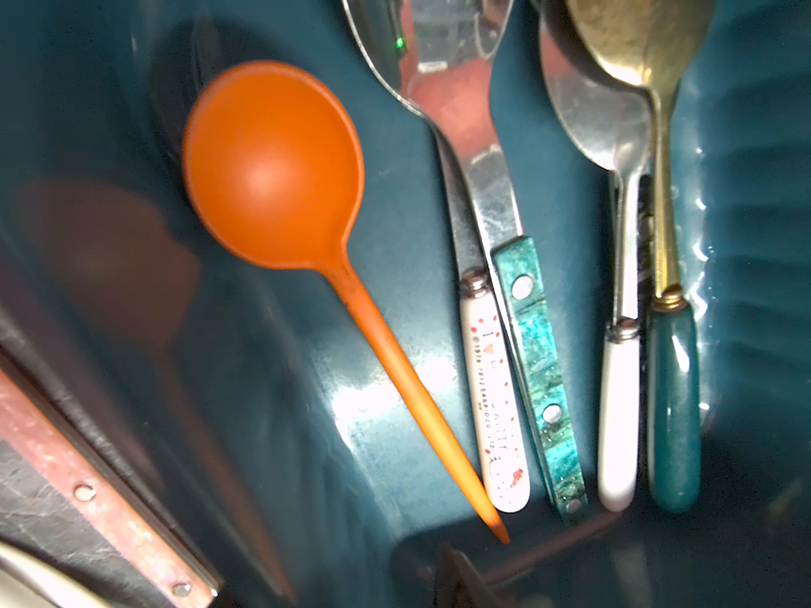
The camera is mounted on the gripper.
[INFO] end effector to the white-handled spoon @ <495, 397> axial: 1.8 in
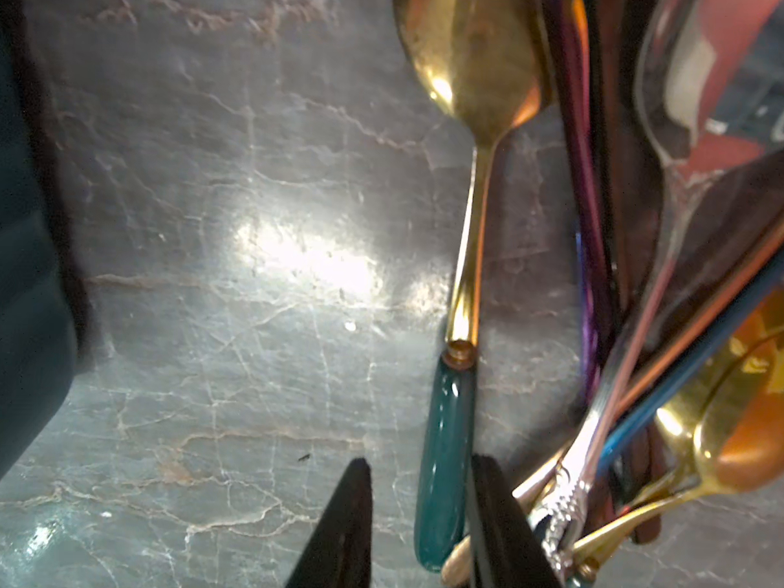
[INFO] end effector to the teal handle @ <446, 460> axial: 0.9 in
